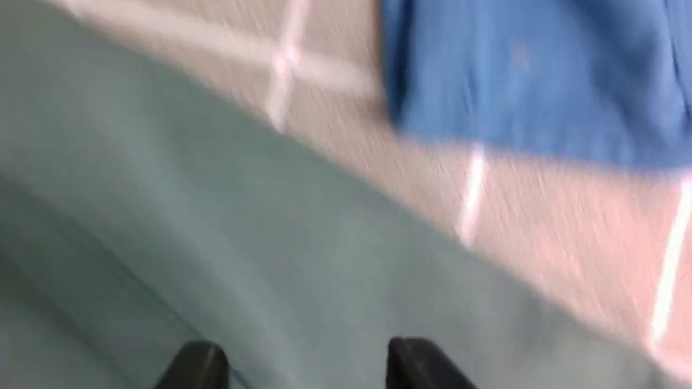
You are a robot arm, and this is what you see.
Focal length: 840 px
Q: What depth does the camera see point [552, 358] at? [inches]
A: 7.6 in
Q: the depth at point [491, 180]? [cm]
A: 19.1 cm
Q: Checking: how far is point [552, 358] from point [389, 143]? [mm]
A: 61 mm
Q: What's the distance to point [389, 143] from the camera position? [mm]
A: 187 mm
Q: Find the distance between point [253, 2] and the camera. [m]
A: 0.180 m
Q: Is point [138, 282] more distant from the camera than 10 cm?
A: Yes
